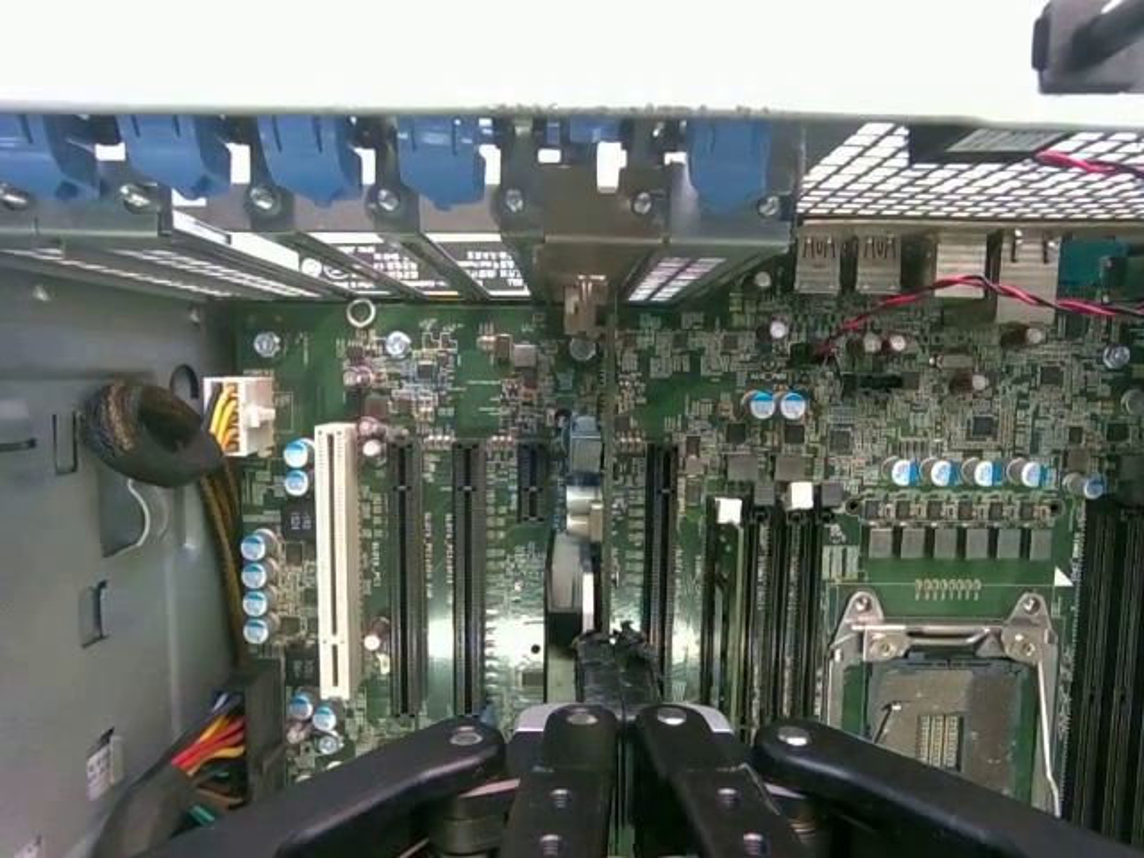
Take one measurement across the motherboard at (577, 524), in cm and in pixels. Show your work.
True size ≈ 27.3 cm
Opposite edges: (243, 511), (1083, 546)
Apparent size = sqrt((1083 - 243)^2 + (546 - 511)^2) = 841 px
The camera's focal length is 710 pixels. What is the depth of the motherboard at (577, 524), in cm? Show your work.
Distance = focal length * true size / apparent size = 710 * 27.3 / 841 = 23.0 cm
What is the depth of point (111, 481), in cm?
17.5
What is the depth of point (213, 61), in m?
0.07
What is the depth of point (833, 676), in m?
0.23
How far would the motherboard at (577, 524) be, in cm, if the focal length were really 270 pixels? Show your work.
Distance = focal length * true size / apparent size = 270 * 27.3 / 841 = 8.8 cm
